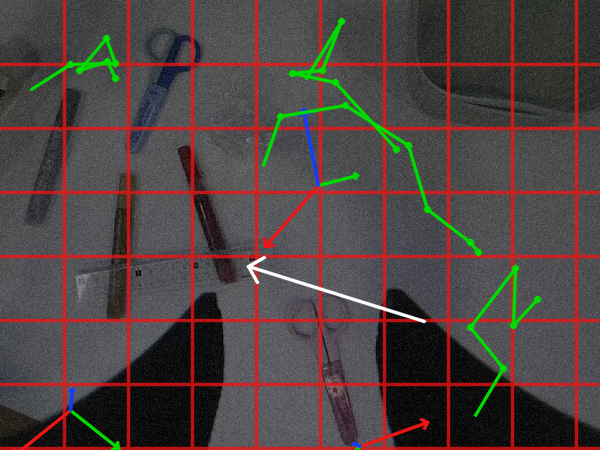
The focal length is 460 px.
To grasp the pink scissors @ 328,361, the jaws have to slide right.
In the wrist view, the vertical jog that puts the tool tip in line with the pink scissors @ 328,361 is 20.8cm down.
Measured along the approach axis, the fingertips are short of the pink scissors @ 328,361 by 20.2cm.
